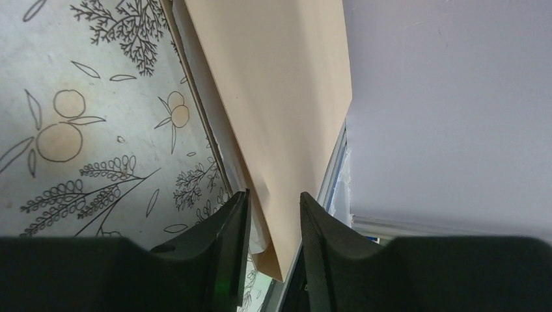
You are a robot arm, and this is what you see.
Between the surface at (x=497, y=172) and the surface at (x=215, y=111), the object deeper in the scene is the surface at (x=497, y=172).
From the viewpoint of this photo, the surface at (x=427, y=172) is 51 cm away.
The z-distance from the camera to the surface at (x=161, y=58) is 11 cm.
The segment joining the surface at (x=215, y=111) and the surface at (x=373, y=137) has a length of 43 cm.
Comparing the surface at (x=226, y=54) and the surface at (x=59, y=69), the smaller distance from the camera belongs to the surface at (x=59, y=69).
